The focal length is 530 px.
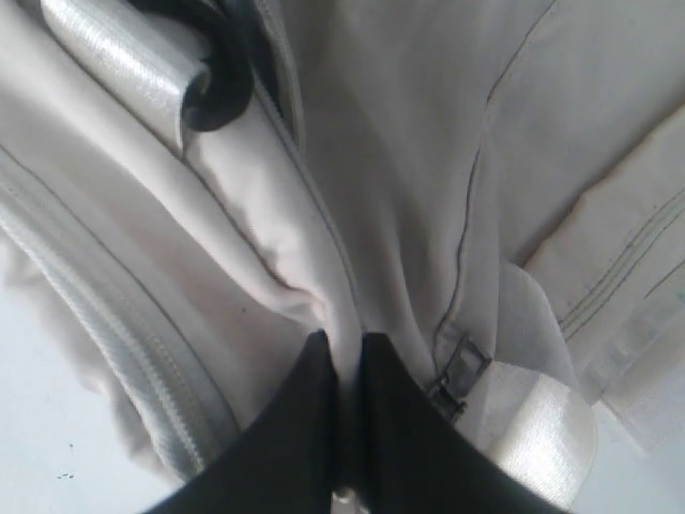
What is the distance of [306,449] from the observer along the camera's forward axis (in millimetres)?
74

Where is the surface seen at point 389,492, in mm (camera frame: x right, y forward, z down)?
(6, 64, 31)

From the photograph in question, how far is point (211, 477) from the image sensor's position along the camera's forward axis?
6.7 centimetres

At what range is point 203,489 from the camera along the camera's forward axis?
0.06 metres

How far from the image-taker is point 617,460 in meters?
0.31

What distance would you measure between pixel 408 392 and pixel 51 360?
0.29 m

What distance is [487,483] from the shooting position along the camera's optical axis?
65 mm

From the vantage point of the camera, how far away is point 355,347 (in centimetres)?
10.7

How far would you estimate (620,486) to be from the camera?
0.31 metres

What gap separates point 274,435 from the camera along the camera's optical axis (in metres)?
0.08

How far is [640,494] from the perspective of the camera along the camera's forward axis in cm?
31.0

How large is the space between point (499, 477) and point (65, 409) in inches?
12.15

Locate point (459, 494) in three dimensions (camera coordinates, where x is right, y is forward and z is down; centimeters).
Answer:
(1.4, 6.3, 3.1)

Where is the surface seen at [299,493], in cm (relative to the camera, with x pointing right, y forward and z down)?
(-0.5, 6.3, 3.1)
